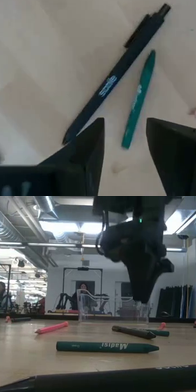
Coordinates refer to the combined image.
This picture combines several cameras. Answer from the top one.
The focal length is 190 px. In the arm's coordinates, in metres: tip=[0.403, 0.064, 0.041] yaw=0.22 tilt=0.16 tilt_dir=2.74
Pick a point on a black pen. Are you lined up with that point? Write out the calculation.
Black pen: at (115, 82)
Going straight down, the gripper lands at: (131, 98)
Gap right in the picture ≈ -0.014 m
Gap up in the picture ≈ 0.015 m
Picture right, in the arm's axes = (cos(yaw), sin(yaw)) = (cos(0.22), sin(0.22)) = (0.976, 0.218)
Picture up, in the arm's axes = (-sin(yaw), cos(yaw)) = (-0.218, 0.976)
Move = gap right * picture right + gap up * picture up = -0.014 * (0.976, 0.218) + 0.015 * (-0.218, 0.976) = (-0.017, 0.012) m
Target = tip + move = (0.403, 0.064) + (-0.017, 0.012) = (0.386, 0.076) m
Length of the move = sqrt((-0.017)^2 + 0.012^2) = 0.021 m
Lined up (within 0.02 m)? 0.021 >= 0.02, so no
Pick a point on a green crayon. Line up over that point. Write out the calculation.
Green crayon: at (137, 99)
Going straight down, the gripper lands at: (131, 98)
Gap right in the picture ≈ 0.005 m
Gap up in the picture ≈ 0.000 m
Picture right, in the arm's axes = (cos(yaw), sin(yaw)) = (cos(0.22), sin(0.22)) = (0.976, 0.218)
Picture up, in the arm's axes = (-sin(yaw), cos(yaw)) = (-0.218, 0.976)
Move = gap right * picture right + gap up * picture up = 0.005 * (0.976, 0.218) + 0.000 * (-0.218, 0.976) = (0.005, 0.001) m
Target = tip + move = (0.403, 0.064) + (0.005, 0.001) = (0.408, 0.065) m
Length of the move = sqrt(0.005^2 + 0.001^2) = 0.005 m
Already lined up (within 0.02 m)? 0.005 < 0.02, so yes
